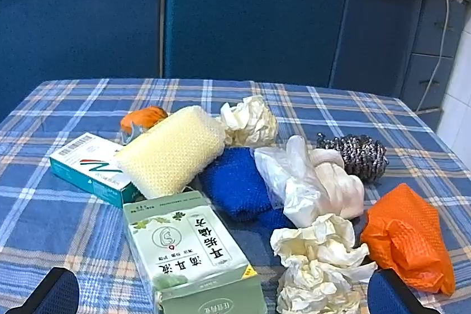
The photo places the green box at (198, 299) at a depth of 0.168 m.
To fit around the pale yellow sponge, the fingers should spread 0.051 m.
The distance between the camera and the pale yellow sponge comes out to 0.250 m.
The estimated depth of the teal-and-white box at (83, 160) from the camera is 0.274 m.
